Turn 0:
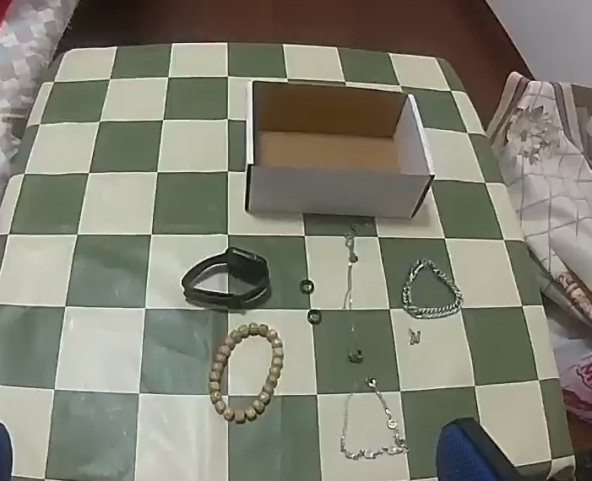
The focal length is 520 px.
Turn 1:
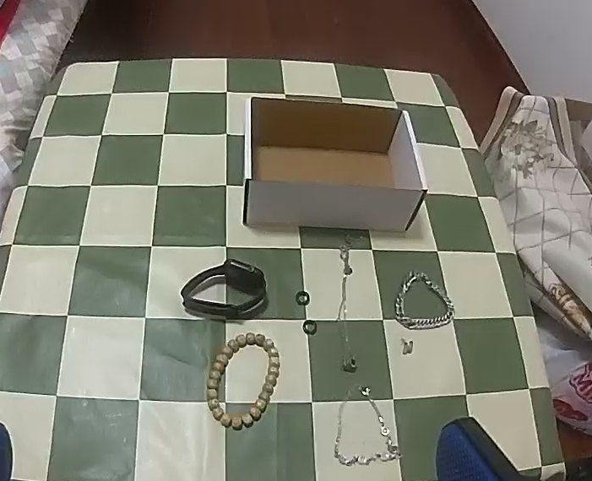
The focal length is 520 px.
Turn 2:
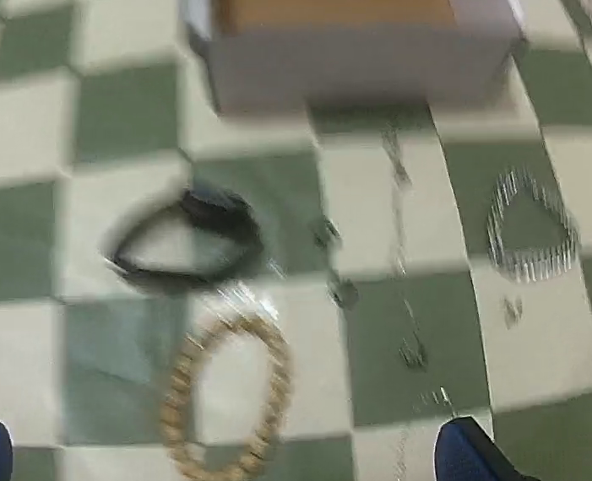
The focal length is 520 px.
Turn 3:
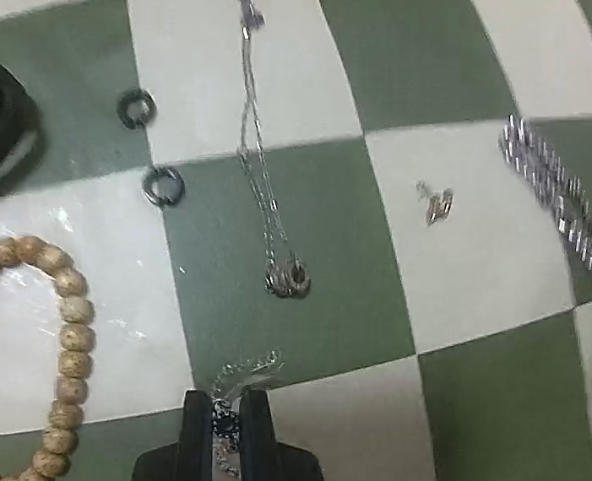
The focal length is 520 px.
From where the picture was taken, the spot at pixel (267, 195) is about 17.5 cm away.
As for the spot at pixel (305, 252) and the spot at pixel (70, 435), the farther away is the spot at pixel (305, 252).
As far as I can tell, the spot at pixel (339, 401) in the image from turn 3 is 16.5 cm from the camera.
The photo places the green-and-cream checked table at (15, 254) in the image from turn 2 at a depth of 26.8 cm.
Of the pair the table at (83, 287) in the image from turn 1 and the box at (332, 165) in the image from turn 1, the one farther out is the box.
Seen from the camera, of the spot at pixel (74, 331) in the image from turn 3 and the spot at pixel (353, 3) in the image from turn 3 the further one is the spot at pixel (353, 3) in the image from turn 3.
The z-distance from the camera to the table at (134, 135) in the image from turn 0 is 55.9 cm.
